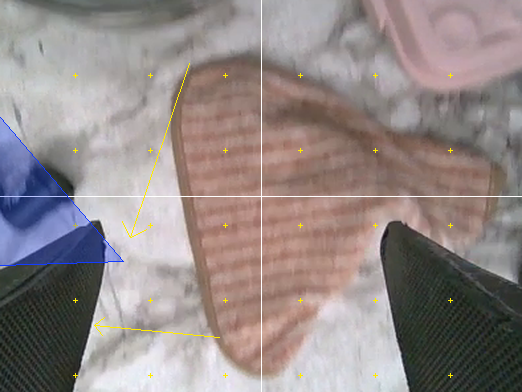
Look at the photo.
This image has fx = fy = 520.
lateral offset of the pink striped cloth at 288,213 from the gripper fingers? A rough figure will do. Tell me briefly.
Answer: That's 1 inch to the right.
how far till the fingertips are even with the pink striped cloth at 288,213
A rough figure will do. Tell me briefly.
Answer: Something like 4 inches.
